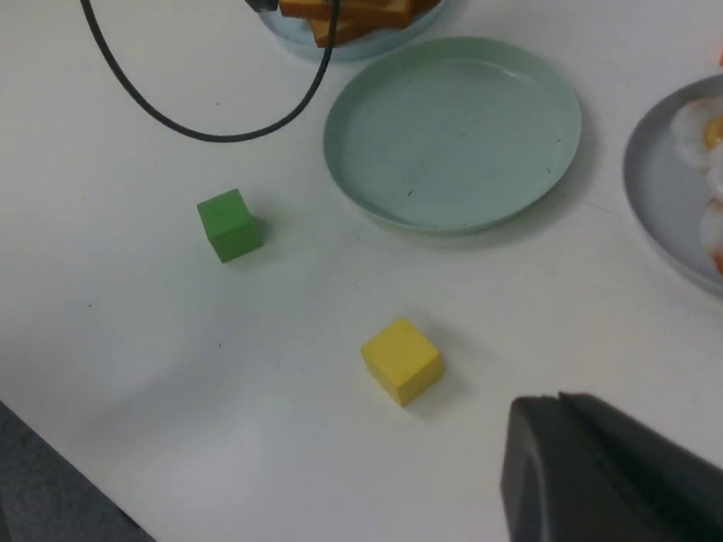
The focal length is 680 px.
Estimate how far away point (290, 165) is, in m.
0.56
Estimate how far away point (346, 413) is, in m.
0.44
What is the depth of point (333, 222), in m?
0.52
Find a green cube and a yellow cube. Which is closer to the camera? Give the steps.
Green cube: at (230, 224), depth: about 49.7 cm
Yellow cube: at (404, 362), depth: about 41.2 cm
Compare the depths: 41.2 < 49.7
Answer: yellow cube
